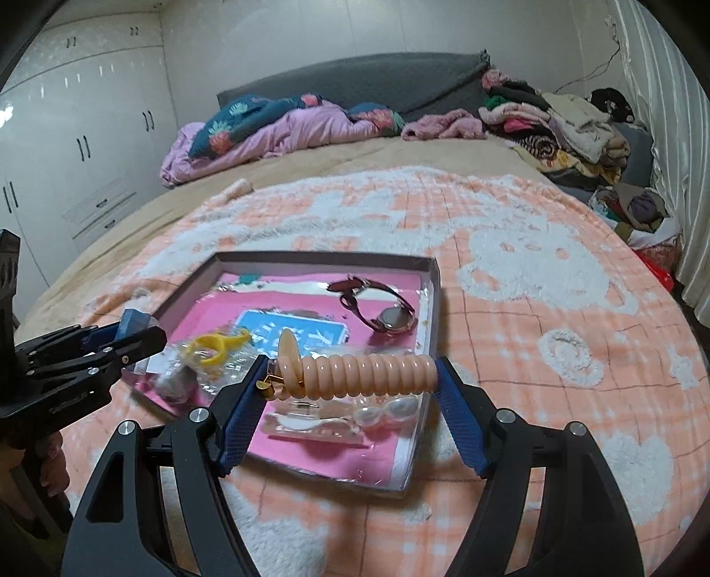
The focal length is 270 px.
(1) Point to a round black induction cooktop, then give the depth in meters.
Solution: Can't see any round black induction cooktop.
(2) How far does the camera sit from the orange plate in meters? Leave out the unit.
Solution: Not in this picture.
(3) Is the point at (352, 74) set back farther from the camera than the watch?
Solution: Yep.
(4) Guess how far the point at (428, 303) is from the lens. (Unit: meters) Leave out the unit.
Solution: 0.266
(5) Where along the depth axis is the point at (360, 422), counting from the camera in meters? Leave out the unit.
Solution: 0.162
